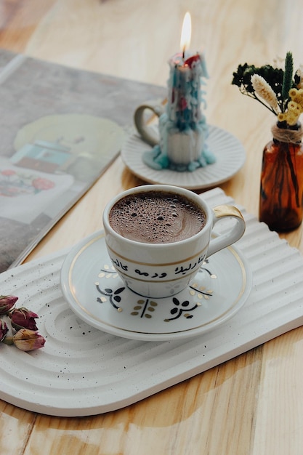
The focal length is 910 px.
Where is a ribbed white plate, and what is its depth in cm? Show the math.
Location: (188, 179)
Edges: (126, 164), (243, 160)
Span in pixels = sqrt((243 - 126)^2 + (164 - 160)^2) = 117 px
Real span ≈ 9.6 cm
Distance = focal length * real span / span in pixels = 910 * 9.6 / 117 = 74.7 cm
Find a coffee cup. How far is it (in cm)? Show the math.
Location: (164, 237)
Edges: (107, 248), (243, 221)
Span in pixels = sqrt((243 - 107)^2 + (248 - 221)^2) = 139 px
Real span ≈ 8.6 cm
Distance = focal length * real span / span in pixels = 910 * 8.6 / 139 = 56.3 cm
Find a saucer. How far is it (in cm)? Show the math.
Location: (152, 313)
Edges: (62, 290), (245, 300)
Span in pixels = sqrt((245 - 62)^2 + (300 - 290)^2) = 183 px
Real span ≈ 11.6 cm
Distance = focal length * real span / span in pixels = 910 * 11.6 / 183 = 57.7 cm
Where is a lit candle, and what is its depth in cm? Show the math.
Location: (184, 113)
Edges: (178, 169), (190, 15)
Span in pixels = sqrt((190 - 178)^2 + (169 - 15)^2) = 154 px
Real span ≈ 12.3 cm
Distance = focal length * real span / span in pixels = 910 * 12.3 / 154 = 72.7 cm
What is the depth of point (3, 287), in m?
0.599
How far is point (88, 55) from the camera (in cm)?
94.6
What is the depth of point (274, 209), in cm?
66.9
